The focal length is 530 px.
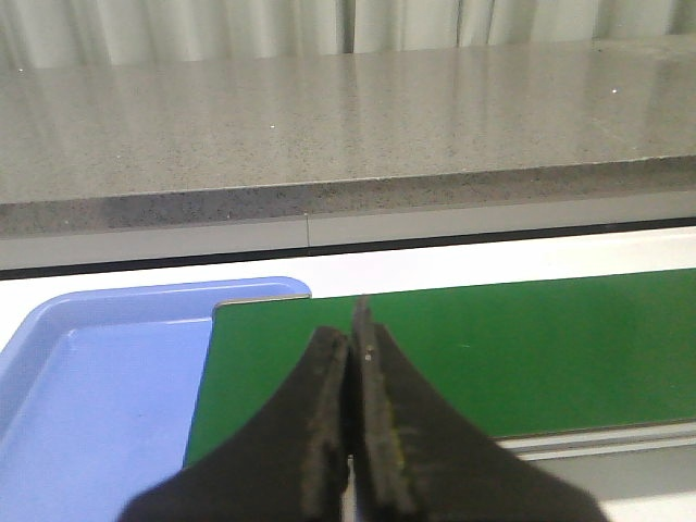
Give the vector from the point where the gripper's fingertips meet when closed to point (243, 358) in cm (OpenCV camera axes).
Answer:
(-7.4, 5.1, 26.3)

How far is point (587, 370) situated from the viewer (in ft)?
1.174

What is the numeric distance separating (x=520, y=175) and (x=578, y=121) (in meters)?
0.181

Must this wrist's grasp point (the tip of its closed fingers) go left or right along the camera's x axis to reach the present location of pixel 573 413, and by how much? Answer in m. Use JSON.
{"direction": "right", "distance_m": 0.137}

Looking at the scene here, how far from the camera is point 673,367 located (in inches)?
14.08

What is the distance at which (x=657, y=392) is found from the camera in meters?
0.340

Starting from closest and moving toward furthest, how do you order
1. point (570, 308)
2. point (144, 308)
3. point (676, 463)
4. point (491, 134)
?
1. point (676, 463)
2. point (570, 308)
3. point (144, 308)
4. point (491, 134)

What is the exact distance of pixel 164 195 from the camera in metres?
0.557

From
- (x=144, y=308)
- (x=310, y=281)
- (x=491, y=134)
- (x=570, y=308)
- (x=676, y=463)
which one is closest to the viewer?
(x=676, y=463)

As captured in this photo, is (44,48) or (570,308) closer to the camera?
(570,308)

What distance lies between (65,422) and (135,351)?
0.082 meters

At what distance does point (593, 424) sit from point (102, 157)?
58.8 centimetres

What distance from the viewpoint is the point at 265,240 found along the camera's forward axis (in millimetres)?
601

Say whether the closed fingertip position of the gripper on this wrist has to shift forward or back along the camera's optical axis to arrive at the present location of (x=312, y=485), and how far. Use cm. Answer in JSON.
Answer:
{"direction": "back", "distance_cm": 6.0}

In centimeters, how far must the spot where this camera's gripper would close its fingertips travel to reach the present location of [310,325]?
29.3

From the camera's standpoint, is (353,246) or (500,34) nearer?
(353,246)

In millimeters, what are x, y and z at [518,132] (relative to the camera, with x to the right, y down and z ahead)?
(213, -135, 676)

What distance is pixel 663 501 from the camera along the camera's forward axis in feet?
1.162

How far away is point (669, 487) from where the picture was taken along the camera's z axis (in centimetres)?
35.9

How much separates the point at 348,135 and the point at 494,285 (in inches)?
12.88

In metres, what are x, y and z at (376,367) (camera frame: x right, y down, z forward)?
(0.005, 0.022, 0.091)

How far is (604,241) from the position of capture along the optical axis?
61.2 cm

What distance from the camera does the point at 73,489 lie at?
36.7cm

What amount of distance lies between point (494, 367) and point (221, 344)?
0.634 ft

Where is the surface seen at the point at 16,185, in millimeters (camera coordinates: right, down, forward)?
(-358, -58, 583)

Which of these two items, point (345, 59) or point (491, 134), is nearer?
point (491, 134)

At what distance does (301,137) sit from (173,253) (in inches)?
8.63
